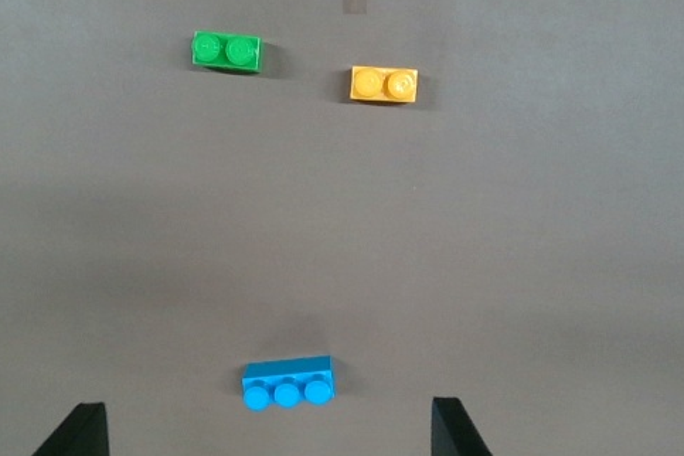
Input: To grab the green brick located at (220, 51), should the gripper move toward the left or right side of the image? Format: JSON
Output: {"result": "left"}
Input: Counting everything to the gripper's right as seen by the camera, is the green brick located at (220, 51) one of the things counted? Format: JSON
Output: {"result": "no"}
